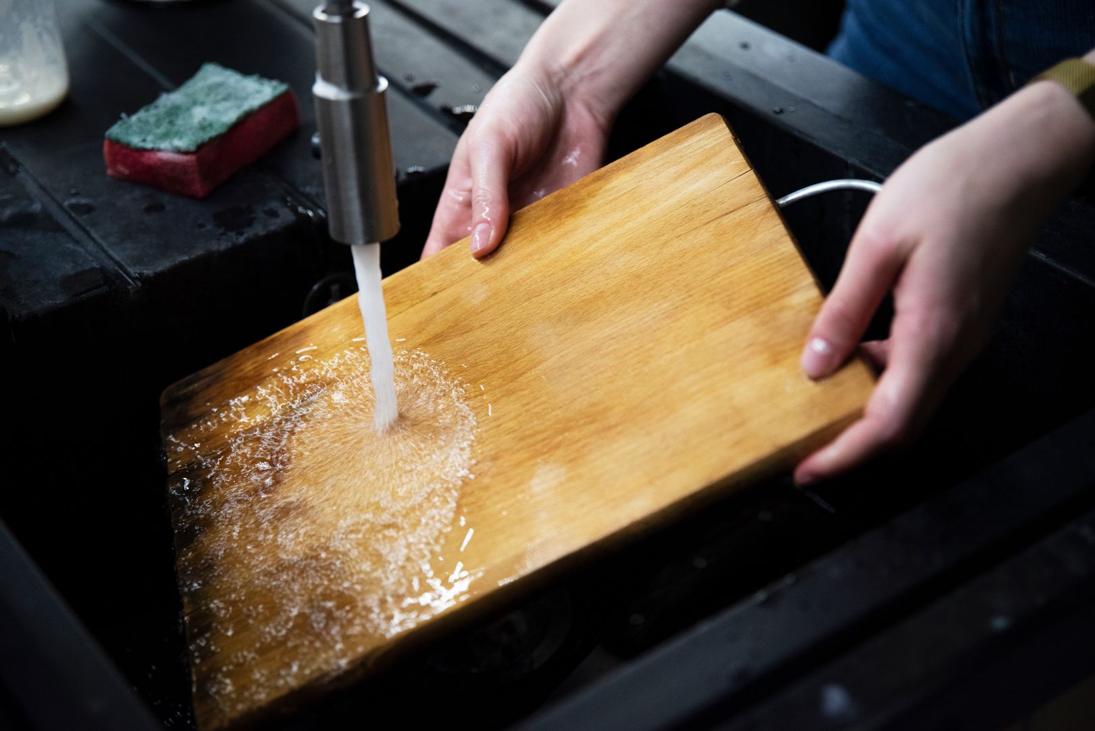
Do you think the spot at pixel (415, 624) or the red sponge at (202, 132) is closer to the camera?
The spot at pixel (415, 624).

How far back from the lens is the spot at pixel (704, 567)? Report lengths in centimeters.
51.4 centimeters.

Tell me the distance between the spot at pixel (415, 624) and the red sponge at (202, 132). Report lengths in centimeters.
28.7 centimeters.

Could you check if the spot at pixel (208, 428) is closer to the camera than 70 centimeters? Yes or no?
Yes.

